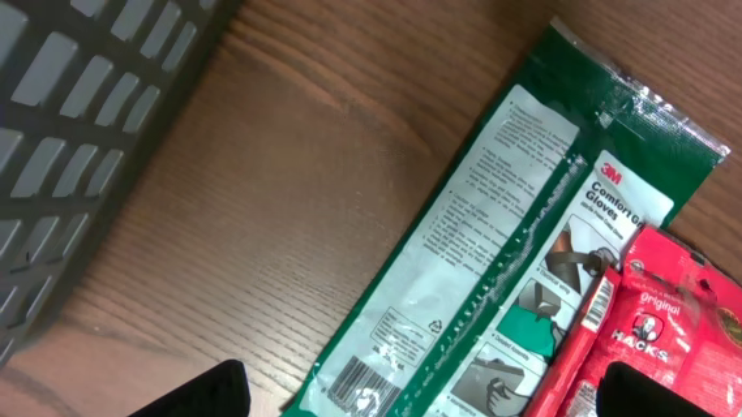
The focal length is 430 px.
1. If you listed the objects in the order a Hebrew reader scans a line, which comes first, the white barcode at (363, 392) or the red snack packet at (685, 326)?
The red snack packet
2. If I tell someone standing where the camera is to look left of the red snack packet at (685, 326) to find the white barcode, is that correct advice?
Yes
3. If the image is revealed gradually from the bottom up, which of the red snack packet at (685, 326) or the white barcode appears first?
The white barcode
